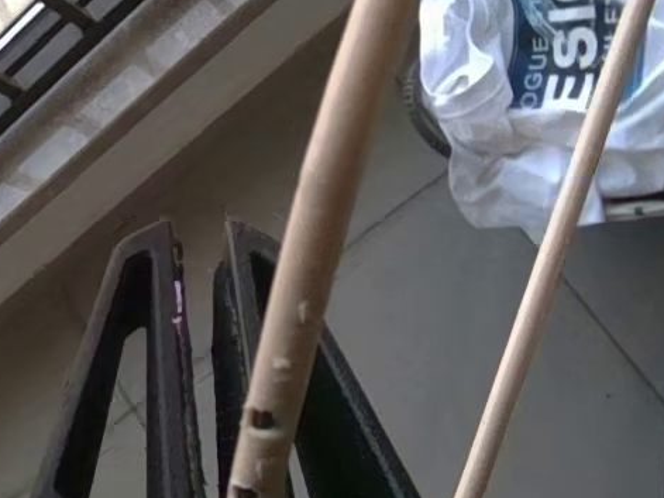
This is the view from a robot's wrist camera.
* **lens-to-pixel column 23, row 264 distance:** 137 cm
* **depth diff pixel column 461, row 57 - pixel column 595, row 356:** -30 cm
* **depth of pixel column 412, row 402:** 133 cm
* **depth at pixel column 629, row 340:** 126 cm
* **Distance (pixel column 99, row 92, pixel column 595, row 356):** 72 cm
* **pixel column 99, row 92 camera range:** 120 cm
